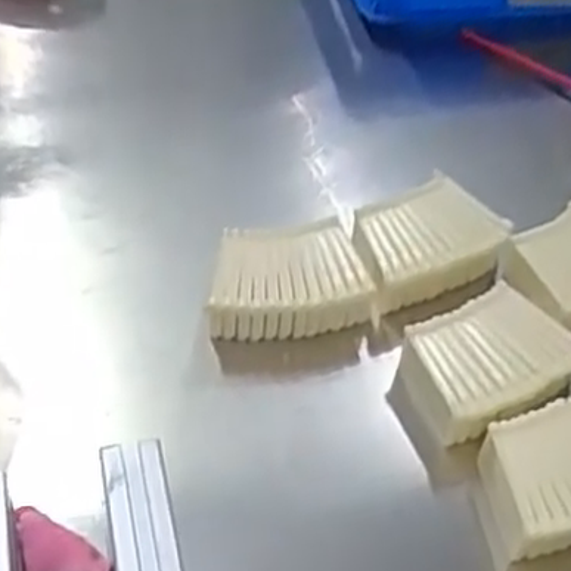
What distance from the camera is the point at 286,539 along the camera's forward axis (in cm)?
77.8

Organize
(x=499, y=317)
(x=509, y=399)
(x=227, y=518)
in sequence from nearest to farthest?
(x=509, y=399) < (x=499, y=317) < (x=227, y=518)

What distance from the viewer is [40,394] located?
30.97 inches

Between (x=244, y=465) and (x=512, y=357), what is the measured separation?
216 mm

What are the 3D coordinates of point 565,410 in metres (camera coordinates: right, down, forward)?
(0.175, 0.079, 0.629)

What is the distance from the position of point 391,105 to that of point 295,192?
0.469 feet

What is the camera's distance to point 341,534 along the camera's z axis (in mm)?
766

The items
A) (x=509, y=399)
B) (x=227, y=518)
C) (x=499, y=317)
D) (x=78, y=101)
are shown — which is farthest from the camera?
(x=78, y=101)

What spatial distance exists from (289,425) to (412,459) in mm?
93

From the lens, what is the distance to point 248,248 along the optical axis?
711mm

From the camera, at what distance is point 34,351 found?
0.796m

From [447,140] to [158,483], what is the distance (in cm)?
67.6

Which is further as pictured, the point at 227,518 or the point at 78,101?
the point at 78,101

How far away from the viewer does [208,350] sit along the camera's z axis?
0.706 meters

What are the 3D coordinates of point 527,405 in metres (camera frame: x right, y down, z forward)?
(0.153, 0.076, 0.638)

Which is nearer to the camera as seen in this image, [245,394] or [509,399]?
[509,399]

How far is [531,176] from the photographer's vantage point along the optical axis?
3.349 feet

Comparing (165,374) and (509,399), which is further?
(165,374)

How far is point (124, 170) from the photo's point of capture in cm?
109.7

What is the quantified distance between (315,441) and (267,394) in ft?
0.178

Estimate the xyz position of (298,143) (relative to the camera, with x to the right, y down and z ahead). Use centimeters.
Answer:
(1.4, -15.3, 109.0)

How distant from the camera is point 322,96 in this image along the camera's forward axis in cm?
107.0

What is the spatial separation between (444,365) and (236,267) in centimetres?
15.9
